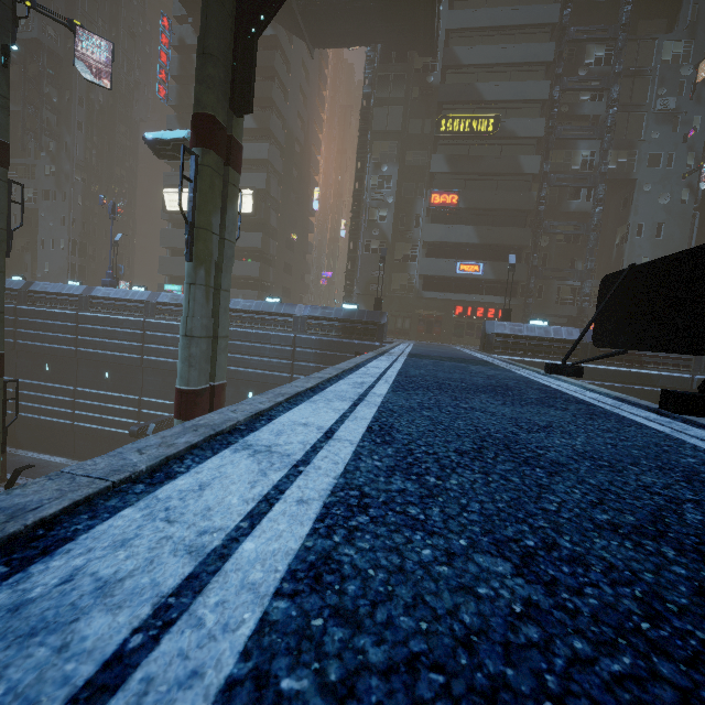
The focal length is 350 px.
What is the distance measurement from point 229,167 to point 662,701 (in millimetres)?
14863

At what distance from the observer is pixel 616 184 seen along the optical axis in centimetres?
3247

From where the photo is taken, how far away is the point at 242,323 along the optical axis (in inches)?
1014

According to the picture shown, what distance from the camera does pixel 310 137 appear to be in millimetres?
47250

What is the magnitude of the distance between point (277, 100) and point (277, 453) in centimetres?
4466

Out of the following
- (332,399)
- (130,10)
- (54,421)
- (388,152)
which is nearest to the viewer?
(332,399)

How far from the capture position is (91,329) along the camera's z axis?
27.5 m

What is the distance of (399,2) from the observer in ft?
89.9

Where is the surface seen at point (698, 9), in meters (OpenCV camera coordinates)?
(29.02, -28.75, 29.53)

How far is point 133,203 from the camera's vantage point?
55.3 m

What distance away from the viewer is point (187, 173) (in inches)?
1491

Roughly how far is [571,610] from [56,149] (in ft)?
205

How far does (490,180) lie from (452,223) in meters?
4.71

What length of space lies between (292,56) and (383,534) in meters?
51.2

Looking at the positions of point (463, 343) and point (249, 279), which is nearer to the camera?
point (463, 343)

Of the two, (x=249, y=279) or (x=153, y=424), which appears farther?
(x=249, y=279)

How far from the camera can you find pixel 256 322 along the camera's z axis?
83.3 feet

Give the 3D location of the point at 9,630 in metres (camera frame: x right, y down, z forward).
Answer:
(-0.76, 0.62, 0.78)

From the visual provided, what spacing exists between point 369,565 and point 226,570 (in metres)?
0.43

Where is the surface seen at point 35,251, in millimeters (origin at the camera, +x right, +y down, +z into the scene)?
(-42928, -13662, 47781)

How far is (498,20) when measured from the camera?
97.4 feet

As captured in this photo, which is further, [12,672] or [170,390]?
[170,390]

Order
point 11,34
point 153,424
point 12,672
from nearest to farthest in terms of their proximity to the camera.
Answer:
point 12,672 → point 11,34 → point 153,424
